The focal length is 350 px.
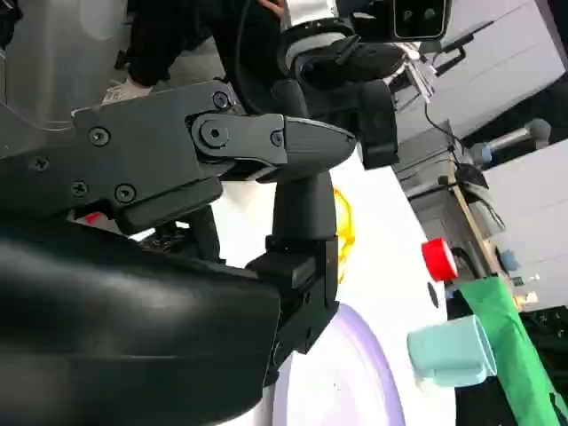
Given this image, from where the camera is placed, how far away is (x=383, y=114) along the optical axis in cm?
19.6

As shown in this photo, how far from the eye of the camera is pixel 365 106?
0.647 ft

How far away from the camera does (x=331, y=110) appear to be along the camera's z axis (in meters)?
0.201
